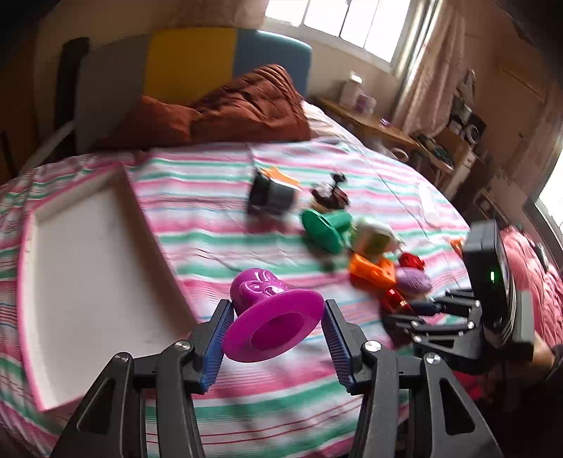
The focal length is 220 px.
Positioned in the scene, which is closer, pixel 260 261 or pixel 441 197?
pixel 260 261

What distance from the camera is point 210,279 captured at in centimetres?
20.7

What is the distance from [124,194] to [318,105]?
1199 millimetres

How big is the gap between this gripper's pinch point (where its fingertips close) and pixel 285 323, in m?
0.02

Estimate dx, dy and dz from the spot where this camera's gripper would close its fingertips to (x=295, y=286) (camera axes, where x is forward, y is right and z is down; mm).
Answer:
(96, 20, 9)

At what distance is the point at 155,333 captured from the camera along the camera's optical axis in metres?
0.15

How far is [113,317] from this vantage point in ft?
0.49

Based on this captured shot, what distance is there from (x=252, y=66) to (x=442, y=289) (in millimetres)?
1015

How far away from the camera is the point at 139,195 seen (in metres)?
0.26

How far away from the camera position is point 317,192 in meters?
0.31

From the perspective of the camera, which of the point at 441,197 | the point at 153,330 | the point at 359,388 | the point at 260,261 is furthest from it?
the point at 441,197

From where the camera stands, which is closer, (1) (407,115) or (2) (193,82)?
(2) (193,82)

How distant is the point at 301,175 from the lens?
15.29 inches

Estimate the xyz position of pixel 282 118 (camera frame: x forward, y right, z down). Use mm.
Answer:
(459, 14, -306)

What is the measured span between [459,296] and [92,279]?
1.339 ft

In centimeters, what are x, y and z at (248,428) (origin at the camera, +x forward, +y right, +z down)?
(12.3, -2.2, 14.1)

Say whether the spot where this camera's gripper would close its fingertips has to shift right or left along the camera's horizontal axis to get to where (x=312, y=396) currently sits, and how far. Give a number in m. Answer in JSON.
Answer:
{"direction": "right", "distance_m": 0.031}

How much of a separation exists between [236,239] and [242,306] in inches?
5.89

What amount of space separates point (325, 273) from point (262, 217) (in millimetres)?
110

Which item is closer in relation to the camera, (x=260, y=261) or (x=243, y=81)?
(x=260, y=261)

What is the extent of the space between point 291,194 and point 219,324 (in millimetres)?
222

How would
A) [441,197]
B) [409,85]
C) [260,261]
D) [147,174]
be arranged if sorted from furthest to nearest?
[409,85]
[441,197]
[147,174]
[260,261]

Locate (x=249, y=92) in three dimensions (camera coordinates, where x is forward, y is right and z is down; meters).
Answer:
(0.472, -0.073, -0.410)

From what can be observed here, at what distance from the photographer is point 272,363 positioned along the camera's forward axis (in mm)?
163

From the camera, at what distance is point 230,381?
0.477 feet

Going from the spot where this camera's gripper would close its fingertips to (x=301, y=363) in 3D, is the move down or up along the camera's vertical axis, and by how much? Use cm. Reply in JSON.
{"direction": "down", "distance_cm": 6.8}

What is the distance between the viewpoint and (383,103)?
1264mm
